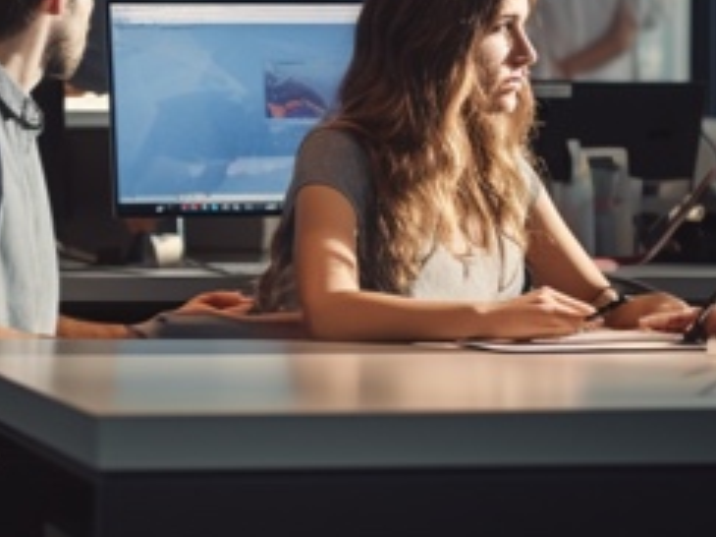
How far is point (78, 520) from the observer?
2.48 m

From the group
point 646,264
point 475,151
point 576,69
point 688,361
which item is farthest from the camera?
point 576,69

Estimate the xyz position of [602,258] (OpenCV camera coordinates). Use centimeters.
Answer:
(44, -2, 505)

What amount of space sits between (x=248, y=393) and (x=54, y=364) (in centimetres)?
38

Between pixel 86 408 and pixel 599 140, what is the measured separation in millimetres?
3137

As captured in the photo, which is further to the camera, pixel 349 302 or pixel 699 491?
pixel 349 302

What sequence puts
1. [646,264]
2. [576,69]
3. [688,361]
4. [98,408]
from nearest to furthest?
[98,408] → [688,361] → [646,264] → [576,69]

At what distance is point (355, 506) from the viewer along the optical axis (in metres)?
2.35

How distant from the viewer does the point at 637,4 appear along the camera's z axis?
8.65 m

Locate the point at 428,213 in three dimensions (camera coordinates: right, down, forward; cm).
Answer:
(9, -7, 372)

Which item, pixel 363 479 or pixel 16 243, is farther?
pixel 16 243

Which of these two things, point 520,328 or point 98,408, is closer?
point 98,408

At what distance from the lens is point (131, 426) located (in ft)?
7.47

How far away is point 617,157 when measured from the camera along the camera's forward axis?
17.0 feet

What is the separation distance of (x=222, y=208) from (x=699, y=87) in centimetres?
109

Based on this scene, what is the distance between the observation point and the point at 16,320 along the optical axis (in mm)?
3887

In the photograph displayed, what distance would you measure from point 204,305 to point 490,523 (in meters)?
1.59

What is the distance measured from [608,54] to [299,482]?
6.54 metres

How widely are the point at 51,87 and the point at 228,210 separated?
470mm

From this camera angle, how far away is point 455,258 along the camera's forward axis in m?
3.76

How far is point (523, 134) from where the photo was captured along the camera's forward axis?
3.92 m

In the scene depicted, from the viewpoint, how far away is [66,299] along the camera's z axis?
15.8 feet

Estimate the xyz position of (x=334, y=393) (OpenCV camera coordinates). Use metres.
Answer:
(-0.02, 0.11, 2.51)
